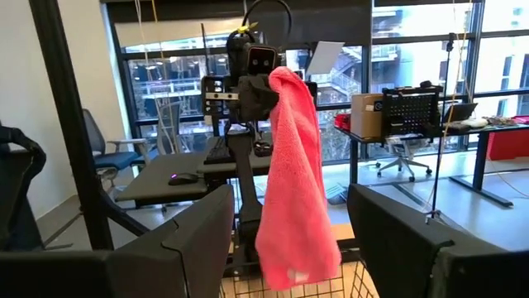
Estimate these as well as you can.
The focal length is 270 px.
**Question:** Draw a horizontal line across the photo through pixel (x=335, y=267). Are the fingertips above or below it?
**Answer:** Above

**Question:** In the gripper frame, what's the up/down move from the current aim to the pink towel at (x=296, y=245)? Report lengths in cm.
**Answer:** 17.5 centimetres down

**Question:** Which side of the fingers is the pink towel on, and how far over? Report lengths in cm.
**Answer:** 2.2 centimetres right

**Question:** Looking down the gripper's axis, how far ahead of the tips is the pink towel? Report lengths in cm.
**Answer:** Approximately 17.5 centimetres

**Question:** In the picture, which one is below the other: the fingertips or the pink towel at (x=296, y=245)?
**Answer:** The pink towel at (x=296, y=245)

